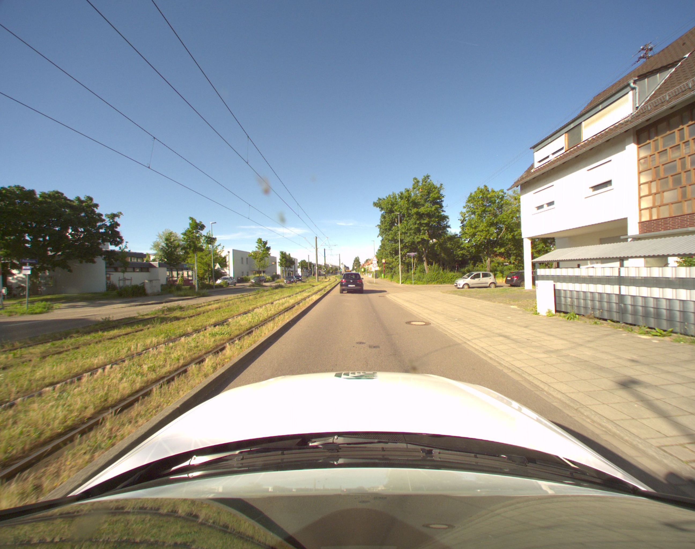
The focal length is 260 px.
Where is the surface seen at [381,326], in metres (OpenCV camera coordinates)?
(0.86, 1.53, 7.56)

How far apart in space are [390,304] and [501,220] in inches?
917

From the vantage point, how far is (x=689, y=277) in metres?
4.61

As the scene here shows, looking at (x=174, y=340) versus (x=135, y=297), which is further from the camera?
(x=135, y=297)

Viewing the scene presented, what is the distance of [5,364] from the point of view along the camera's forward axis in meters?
4.87

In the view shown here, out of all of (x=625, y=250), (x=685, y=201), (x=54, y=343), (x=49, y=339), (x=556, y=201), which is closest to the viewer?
(x=625, y=250)

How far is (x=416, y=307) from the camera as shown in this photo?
11472 millimetres

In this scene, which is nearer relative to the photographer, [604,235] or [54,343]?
[54,343]

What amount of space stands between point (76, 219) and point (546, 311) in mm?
31618

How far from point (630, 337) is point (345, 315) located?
7.33 meters

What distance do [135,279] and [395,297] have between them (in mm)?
36805

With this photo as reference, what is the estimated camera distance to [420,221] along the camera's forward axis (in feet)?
94.6

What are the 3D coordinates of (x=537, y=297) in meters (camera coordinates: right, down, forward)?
(5.56, 0.74, 7.82)

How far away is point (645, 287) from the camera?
17.4 ft

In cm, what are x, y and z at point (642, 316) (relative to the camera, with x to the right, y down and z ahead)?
(600, 90, 539)

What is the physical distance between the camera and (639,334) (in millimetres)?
5147

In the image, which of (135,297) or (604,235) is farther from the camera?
(135,297)

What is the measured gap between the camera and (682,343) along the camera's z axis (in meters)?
4.48

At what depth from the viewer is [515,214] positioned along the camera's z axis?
28.2m

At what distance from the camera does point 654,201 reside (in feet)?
35.0

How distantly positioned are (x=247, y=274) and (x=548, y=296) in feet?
216

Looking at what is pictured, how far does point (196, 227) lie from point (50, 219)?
9.45 metres

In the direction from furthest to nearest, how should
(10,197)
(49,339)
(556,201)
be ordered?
(10,197), (556,201), (49,339)
